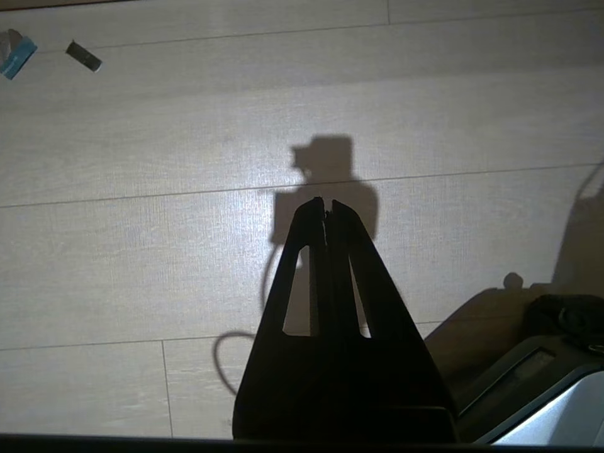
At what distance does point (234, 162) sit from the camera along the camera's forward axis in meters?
0.533

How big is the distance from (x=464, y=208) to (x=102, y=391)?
1.820 feet

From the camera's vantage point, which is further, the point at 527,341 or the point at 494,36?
the point at 494,36

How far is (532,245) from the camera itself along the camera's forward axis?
0.549 meters

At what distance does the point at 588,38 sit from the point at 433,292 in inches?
14.81

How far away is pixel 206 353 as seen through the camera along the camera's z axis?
0.555 m

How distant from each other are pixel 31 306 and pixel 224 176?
32.4 cm

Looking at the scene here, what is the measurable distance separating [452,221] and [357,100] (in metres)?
0.200

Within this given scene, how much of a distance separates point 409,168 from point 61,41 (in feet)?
1.567

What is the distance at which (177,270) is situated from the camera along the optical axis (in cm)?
54.5

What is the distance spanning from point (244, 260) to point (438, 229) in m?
0.259

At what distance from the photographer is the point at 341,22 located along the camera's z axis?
0.519 m

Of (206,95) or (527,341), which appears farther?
(206,95)

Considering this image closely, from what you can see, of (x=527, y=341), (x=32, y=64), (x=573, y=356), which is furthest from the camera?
(x=32, y=64)

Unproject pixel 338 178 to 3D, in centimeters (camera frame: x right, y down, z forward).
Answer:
(4.7, -6.3, 53.8)

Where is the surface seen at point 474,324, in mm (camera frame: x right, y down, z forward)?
(233, 133, 558)

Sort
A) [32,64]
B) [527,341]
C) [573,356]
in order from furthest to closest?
1. [32,64]
2. [527,341]
3. [573,356]

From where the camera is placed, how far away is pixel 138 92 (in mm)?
524

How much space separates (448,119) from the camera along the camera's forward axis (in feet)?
1.749

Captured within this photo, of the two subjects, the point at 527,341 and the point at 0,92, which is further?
the point at 0,92

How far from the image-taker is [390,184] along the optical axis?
539 mm

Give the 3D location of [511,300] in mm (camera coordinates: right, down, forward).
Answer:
(281, 99, 556)

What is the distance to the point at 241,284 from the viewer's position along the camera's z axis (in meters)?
0.547
